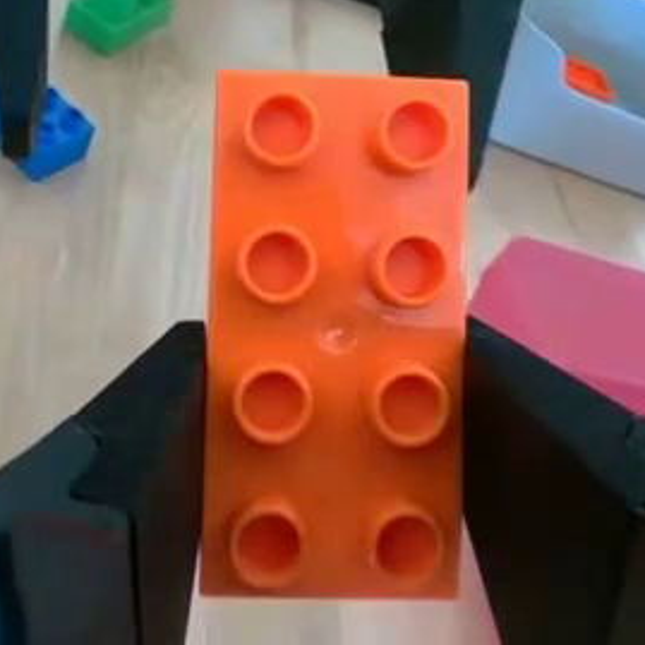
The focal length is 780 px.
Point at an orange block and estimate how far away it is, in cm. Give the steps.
Position in the image: (334, 329)
Edges: (329, 595), (345, 77)
Size in pixels = sqrt((345 - 329)^2 + (595 - 77)^2) = 518 px
Actual size: about 6.2 cm
Depth = focal length * actual size / size in pixels = 780 * 6.2 / 518 = 9.3 cm
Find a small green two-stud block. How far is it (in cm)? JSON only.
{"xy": [123, 8], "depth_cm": 39.2}
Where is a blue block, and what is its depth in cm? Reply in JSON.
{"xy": [63, 137], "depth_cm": 32.4}
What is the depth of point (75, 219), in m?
0.323
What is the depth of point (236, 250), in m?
0.095
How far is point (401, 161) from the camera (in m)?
0.093
